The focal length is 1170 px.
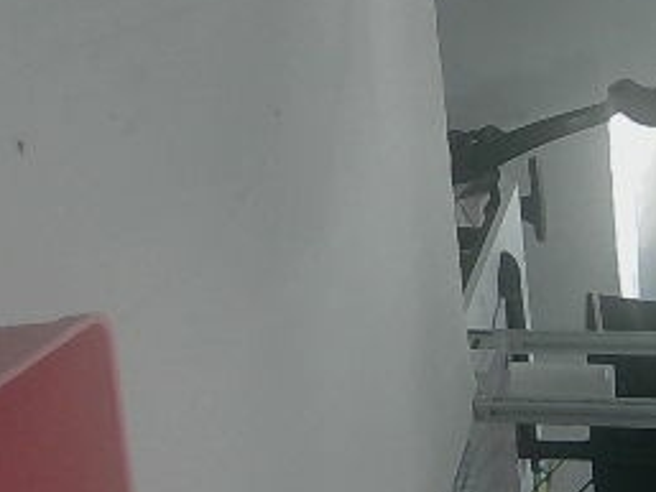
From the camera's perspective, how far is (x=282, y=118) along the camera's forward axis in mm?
948

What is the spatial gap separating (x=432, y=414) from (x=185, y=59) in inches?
30.40

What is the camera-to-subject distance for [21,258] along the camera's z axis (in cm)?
58.5

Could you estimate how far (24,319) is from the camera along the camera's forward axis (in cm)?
58.7

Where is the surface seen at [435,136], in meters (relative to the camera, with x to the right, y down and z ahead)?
(0.135, -0.139, 1.479)

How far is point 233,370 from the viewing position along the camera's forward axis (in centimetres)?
84.9

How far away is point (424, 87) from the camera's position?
56.66 inches

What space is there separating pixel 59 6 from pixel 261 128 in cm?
30.2

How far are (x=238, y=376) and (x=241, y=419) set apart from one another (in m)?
0.032

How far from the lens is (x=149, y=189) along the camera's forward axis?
72.0cm

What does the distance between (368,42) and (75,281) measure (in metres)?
0.638

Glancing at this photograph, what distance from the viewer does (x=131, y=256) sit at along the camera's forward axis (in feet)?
2.290

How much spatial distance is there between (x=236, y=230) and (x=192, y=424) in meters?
0.148

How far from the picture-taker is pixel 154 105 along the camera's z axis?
0.729 metres

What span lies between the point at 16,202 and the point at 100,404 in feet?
0.510

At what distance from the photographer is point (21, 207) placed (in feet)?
1.917

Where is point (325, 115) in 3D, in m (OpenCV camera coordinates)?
(-0.002, -0.118, 1.059)

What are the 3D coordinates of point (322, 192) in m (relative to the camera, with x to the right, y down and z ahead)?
(-0.005, -0.048, 1.048)
